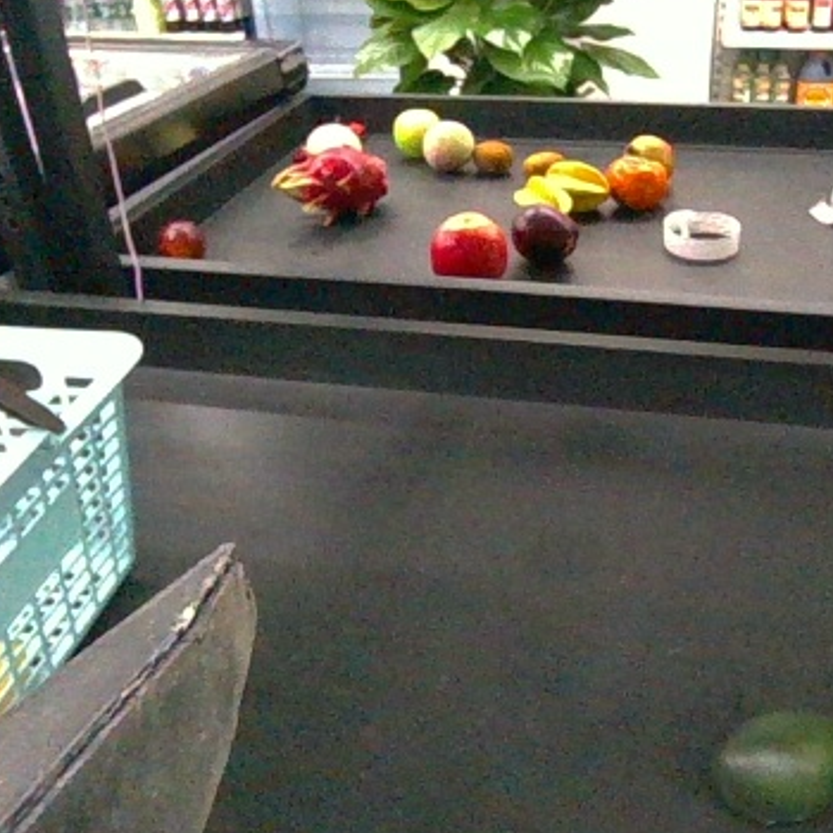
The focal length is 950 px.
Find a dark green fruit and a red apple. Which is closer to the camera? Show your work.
Dark green fruit: at (781, 772), depth ≈ 52.9 cm
Red apple: at (470, 248), depth ≈ 111.6 cm
Comparison: 52.9 < 111.6
Closer: dark green fruit
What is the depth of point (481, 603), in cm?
70.1
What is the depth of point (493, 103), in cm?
164.6
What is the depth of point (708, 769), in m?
0.57
